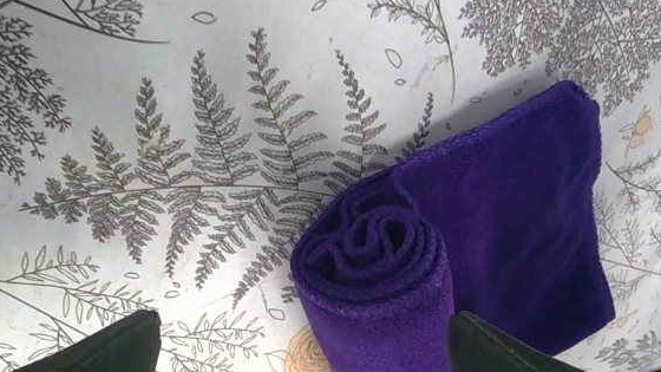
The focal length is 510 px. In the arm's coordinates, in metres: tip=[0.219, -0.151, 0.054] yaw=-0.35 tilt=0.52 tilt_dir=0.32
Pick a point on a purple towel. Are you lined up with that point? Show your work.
Purple towel: at (460, 233)
Going straight down, the gripper lands at: (247, 240)
Error right in the picture: about 0.086 m
Error up in the picture: about -0.007 m
Picture right, in the arm's axes = (cos(yaw), sin(yaw)) = (cos(-0.35), sin(-0.35)) = (0.939, -0.343)
Picture up, in the arm's axes = (-sin(yaw), cos(yaw)) = (0.343, 0.939)
Move = error right * picture right + error up * picture up = 0.086 * (0.939, -0.343) + (-0.007) * (0.343, 0.939) = (0.078, -0.036) m
Goal = tip + move = (0.219, -0.151) + (0.078, -0.036) = (0.297, -0.187) m
Distance to move = sqrt(0.078^2 + (-0.036)^2) = 0.086 m
Lined up (within 0.02 m)? 0.086 >= 0.02, so no
